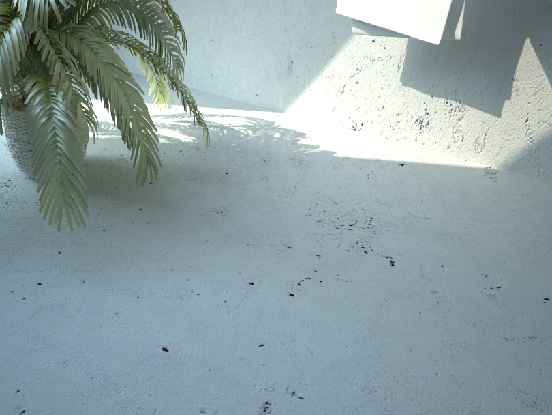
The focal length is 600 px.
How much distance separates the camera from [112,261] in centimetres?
173

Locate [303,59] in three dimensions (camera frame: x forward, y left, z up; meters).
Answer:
(2.62, -0.12, 0.63)

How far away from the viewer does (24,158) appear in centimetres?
205

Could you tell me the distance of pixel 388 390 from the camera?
1354 mm

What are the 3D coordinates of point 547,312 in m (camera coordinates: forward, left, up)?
(1.62, -0.72, -0.28)

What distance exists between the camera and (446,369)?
1.42 meters

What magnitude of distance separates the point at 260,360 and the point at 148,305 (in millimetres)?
350

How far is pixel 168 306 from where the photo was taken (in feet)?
5.14

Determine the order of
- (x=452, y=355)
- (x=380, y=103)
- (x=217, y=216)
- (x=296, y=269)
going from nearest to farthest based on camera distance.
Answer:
(x=452, y=355) → (x=296, y=269) → (x=217, y=216) → (x=380, y=103)

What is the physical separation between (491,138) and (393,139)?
390 mm

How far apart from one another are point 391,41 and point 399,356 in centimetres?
138

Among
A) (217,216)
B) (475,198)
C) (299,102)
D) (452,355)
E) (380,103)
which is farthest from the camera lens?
(299,102)

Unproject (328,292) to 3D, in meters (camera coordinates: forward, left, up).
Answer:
(1.65, -0.14, -0.23)

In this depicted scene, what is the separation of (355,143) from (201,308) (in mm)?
1204

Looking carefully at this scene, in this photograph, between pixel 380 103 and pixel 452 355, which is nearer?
pixel 452 355

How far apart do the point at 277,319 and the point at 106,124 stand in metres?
1.43

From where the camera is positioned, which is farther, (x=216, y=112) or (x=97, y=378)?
(x=216, y=112)

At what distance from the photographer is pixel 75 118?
5.35 feet

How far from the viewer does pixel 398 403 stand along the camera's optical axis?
1.32 meters

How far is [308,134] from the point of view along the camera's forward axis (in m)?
2.58

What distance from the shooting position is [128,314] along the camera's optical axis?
5.03 ft

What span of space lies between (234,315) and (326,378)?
12.0 inches

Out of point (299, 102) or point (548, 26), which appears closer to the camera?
point (548, 26)
